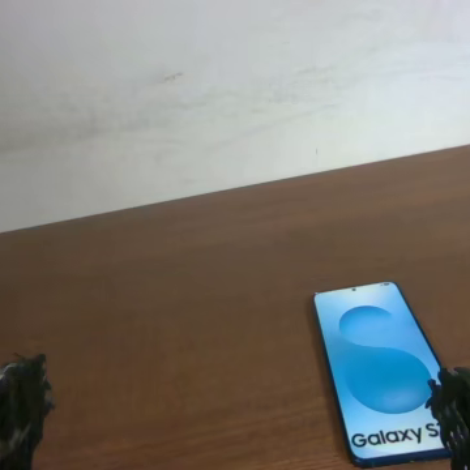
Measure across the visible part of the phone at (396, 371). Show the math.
Actual size ≈ 7.4 cm
Opposite edges: (334, 386), (437, 362)
Size in the image = √((437 - 334)² + (386 - 362)²) = 106 px
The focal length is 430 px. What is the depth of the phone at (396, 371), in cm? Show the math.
Depth = focal length · actual size / size in the image = 430 · 7.4 / 106 = 30.0 cm
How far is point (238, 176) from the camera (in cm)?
62.4
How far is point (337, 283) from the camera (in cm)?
39.6
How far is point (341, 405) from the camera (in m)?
0.280
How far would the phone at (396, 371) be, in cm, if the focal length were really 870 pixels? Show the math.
Depth = focal length · actual size / size in the image = 870 · 7.4 / 106 = 60.7 cm
